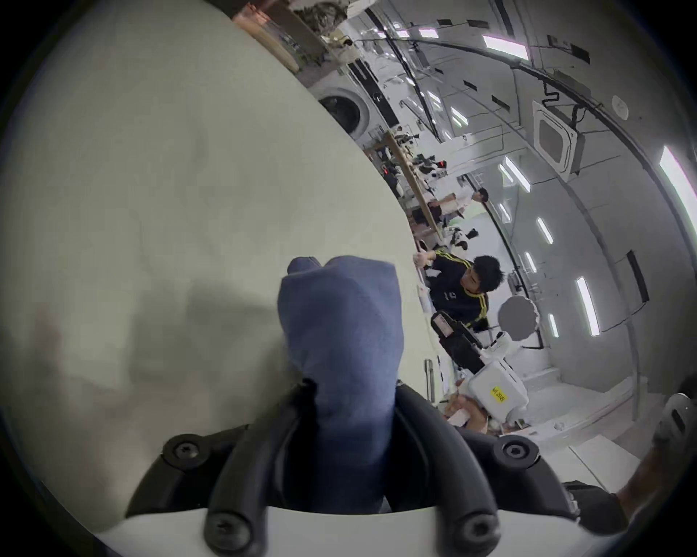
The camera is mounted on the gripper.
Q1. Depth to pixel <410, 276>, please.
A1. 859 millimetres.

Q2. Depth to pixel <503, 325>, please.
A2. 3124 millimetres.

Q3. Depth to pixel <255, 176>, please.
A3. 242 millimetres.

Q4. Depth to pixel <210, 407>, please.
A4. 124 millimetres.

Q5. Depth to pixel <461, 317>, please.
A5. 1250 millimetres.

